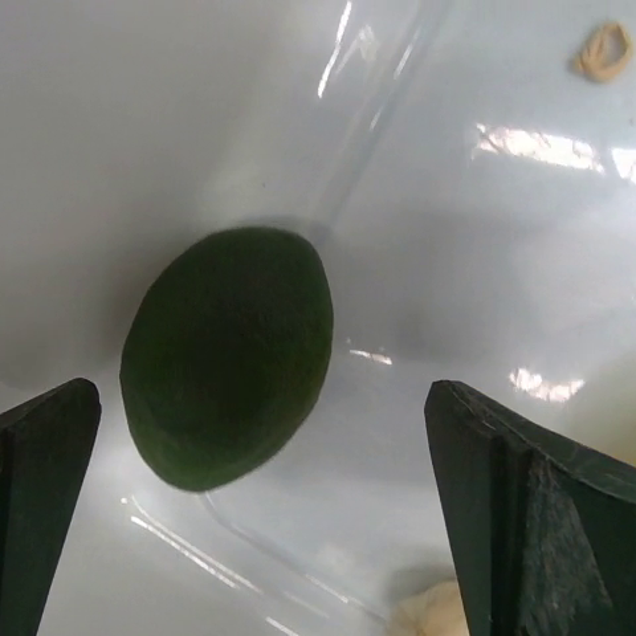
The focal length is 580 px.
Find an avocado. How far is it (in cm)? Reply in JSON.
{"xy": [227, 345], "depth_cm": 15.9}
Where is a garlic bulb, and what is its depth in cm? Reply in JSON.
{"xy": [437, 610], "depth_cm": 19.8}
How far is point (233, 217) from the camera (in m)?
0.190
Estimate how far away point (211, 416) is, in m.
0.161
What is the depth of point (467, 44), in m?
0.160
